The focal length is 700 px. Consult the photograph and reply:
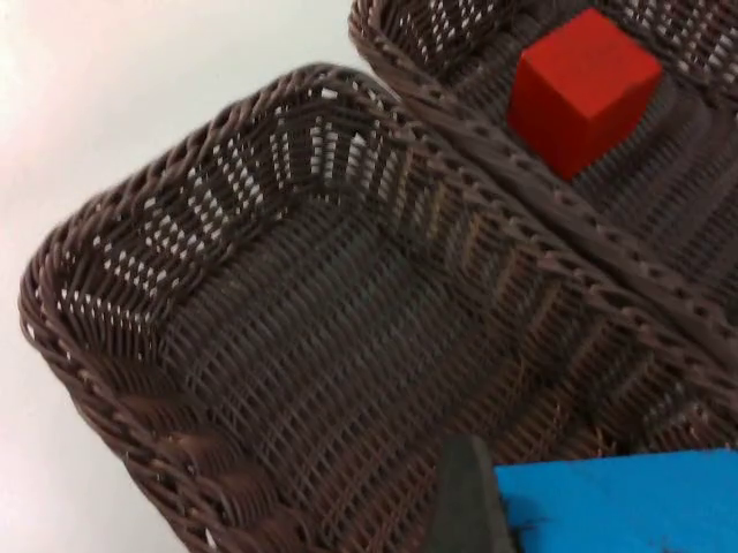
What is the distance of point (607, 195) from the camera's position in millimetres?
368

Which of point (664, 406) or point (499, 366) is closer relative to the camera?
point (664, 406)

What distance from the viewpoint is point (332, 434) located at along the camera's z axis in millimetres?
317

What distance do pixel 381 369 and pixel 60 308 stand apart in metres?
0.14

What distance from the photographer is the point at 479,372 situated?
330 millimetres

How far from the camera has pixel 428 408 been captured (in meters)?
0.32

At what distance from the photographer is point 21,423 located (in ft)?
1.08

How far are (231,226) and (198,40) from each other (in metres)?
0.15

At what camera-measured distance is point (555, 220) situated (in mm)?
304

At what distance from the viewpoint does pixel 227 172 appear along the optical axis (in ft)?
1.10

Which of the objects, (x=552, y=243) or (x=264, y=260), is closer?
(x=552, y=243)

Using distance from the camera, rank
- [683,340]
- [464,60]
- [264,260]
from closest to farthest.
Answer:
[683,340] < [264,260] < [464,60]

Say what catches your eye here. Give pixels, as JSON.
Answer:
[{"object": "blue cube", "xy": [617, 505]}]

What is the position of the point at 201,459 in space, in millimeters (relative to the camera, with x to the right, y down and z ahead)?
(-65, 64, 276)

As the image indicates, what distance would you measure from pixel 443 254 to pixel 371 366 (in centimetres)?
6.6

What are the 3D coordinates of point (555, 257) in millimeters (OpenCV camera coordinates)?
(80, -17, 300)

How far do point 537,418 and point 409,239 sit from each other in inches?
4.22

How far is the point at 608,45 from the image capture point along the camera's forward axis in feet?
1.12
